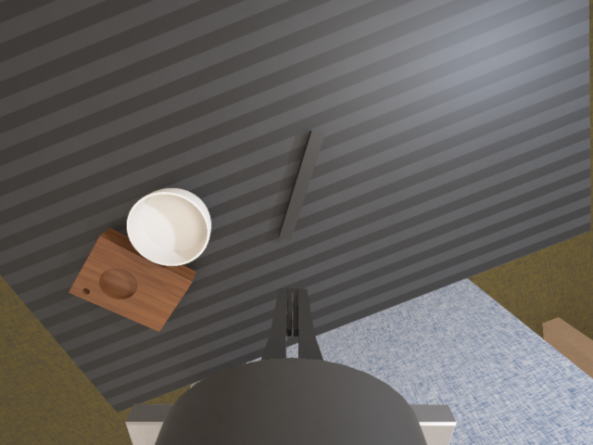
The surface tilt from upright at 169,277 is 89 deg.
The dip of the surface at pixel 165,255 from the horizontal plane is 84 deg.
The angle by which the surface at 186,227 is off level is 0 deg.
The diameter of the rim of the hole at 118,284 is 3.9 cm.
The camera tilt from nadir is 21 deg.
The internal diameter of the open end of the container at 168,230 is 7.5 cm.
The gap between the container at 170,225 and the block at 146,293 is 0.8 cm.
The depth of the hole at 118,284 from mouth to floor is 0.7 cm.
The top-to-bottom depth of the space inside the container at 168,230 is 2.7 cm.
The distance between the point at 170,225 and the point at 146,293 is 8.1 cm.
